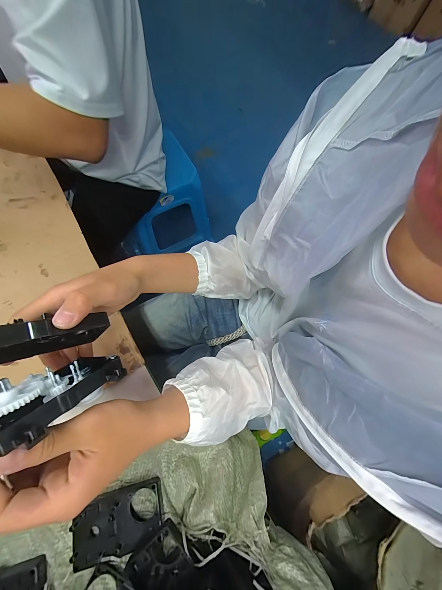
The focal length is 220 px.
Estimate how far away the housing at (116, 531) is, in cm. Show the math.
Opposite edges: (72, 539), (163, 507)
Physical span ≈ 11.6 cm
Span in the image = √((163 - 72)² + (539 - 507)²) = 96 px
Distance = focal length × physical span / span in the image = 220 × 11.6 / 96 = 26.6 cm
